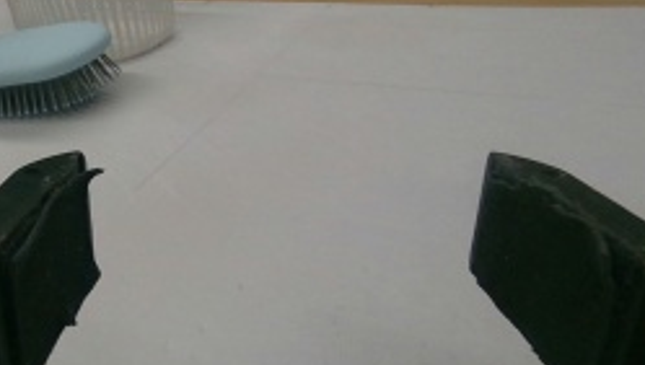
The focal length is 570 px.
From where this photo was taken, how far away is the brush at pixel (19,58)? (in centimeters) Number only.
29.8
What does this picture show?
A robot gripper's two dark fingers are open over a white surface, with a light blue brush and a clear ribbed container at the upper left.
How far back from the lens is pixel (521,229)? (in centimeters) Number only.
9.3
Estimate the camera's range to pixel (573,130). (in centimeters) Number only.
28.5
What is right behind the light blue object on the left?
A clear, ribbed container
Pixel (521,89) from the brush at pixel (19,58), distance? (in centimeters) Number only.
28.0
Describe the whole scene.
The view looks out between two dark, worn gripper fingers over a mostly empty white surface with a few faint lines and specks. At the upper left, a light blue brush lies with its bristles facing down in front of a clear ribbed container. A thin tan strip runs along the top edge of the picture.
